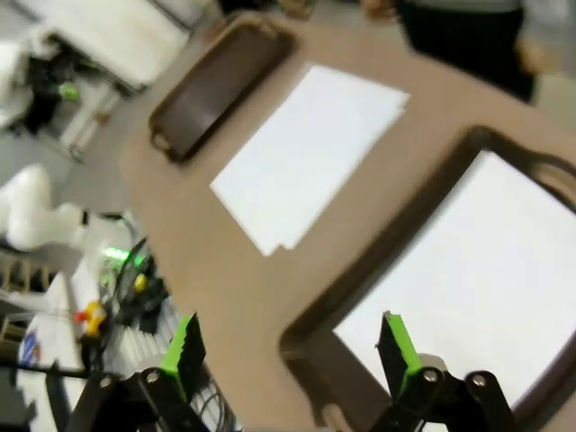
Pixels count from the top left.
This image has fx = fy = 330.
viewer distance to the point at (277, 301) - 17.1 inches
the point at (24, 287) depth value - 96.4 inches
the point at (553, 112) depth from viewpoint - 42.3 inches
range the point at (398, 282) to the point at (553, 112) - 55.9 inches
